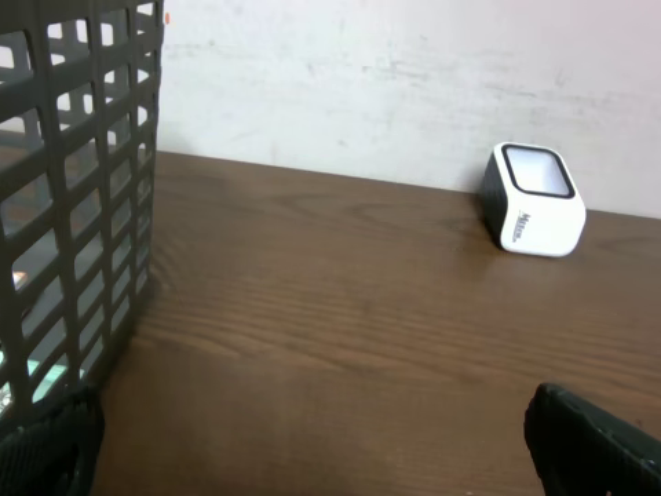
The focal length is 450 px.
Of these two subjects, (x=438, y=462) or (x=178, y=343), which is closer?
(x=438, y=462)

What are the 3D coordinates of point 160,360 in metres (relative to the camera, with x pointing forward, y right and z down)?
(0.304, -0.118, 0.078)

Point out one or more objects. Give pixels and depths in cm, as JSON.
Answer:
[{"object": "scanner", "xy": [534, 203], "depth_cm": 47.5}]

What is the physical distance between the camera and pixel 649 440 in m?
0.07

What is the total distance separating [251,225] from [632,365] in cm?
36.7

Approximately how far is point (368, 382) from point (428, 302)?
11.7cm

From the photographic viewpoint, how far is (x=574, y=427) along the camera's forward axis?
82mm

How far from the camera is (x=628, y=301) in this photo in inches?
17.94

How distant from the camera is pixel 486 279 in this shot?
0.45 m

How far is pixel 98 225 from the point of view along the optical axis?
0.21 metres

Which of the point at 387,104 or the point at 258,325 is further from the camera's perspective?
the point at 387,104

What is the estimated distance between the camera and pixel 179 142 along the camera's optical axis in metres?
0.61

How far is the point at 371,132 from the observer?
0.59 metres

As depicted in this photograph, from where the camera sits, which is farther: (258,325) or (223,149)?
(223,149)

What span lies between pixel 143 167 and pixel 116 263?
0.06m

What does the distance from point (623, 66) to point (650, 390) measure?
390mm

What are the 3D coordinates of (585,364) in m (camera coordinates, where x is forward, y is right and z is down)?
(0.367, 0.206, 0.094)

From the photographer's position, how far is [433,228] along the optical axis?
52.7 cm
